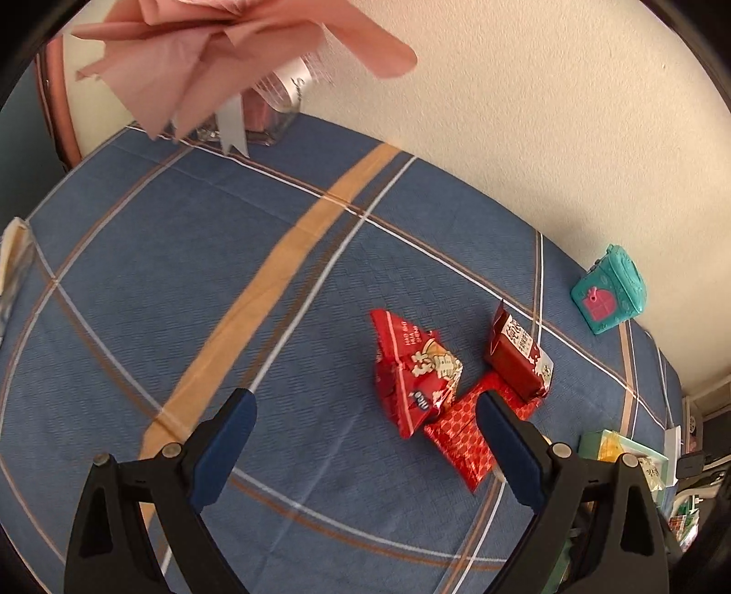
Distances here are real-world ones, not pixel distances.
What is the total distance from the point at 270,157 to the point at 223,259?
0.142 metres

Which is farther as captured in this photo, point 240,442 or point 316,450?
point 316,450

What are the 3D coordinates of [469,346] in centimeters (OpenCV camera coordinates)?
(8.5, 2.6, 21.4)

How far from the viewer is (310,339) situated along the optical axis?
18.9 cm

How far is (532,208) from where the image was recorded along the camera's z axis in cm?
30.6

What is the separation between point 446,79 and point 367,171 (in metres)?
0.151

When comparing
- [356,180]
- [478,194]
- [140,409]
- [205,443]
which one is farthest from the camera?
[478,194]

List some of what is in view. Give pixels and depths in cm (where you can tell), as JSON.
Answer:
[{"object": "pink bouquet", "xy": [219, 55]}, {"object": "dark red packet", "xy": [519, 359], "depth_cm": 18.3}, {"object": "red peanut bag", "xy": [414, 373], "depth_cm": 15.0}, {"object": "flat red patterned pack", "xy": [462, 434], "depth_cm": 16.0}, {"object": "teal toy box", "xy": [610, 290]}]

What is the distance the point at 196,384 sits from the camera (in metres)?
0.156

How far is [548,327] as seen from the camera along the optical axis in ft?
0.805

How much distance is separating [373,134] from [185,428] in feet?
1.247

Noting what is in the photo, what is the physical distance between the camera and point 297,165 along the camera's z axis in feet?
0.860

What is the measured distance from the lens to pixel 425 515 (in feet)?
0.501

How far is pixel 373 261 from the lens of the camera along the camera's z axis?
8.95 inches

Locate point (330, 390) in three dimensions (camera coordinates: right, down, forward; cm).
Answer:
(-2.2, 5.0, 17.7)

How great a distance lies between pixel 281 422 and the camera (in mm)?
161

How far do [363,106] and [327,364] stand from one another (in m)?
0.320

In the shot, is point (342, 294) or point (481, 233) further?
point (481, 233)
